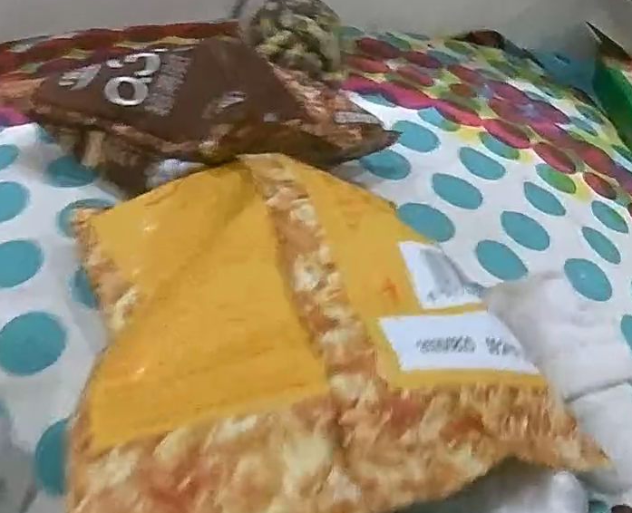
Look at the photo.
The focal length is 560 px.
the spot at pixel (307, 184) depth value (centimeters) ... 14
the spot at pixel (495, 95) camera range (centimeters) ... 34
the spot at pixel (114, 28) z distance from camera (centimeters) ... 33
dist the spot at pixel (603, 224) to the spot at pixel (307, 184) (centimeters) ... 19
